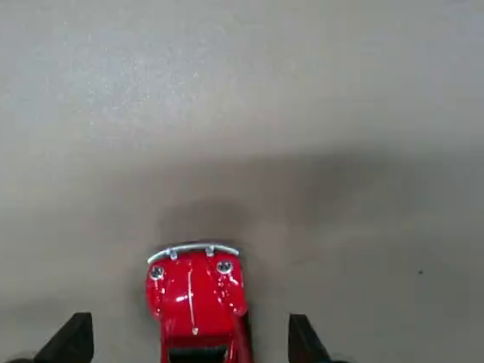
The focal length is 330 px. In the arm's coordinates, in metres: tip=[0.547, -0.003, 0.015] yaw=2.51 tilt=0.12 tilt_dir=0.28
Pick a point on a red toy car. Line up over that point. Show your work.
Red toy car: pixel (201, 330)
Spot straight below the gripper: (192, 319)
Error right in the image ≈ 0.006 m
Error up in the image ≈ 0.002 m
Image right, in the arm's axes = (cos(yaw), sin(yaw)) = (cos(2.51), sin(2.51)) = (-0.807, 0.590)
Image up, in the arm's axes = (-sin(yaw), cos(yaw)) = (-0.590, -0.807)
Move = error right × image right + error up × image up = 0.006 × (-0.807, 0.590) + 0.002 × (-0.590, -0.807) = (-0.006, 0.002) m
Goal = tip + move = (0.547, -0.003) + (-0.006, 0.002) = (0.541, -0.001) m
Length of the move = √((-0.006)² + 0.002²) = 0.006 m
Lined up before moving (within 0.02 m)? 0.006 < 0.02, so yes
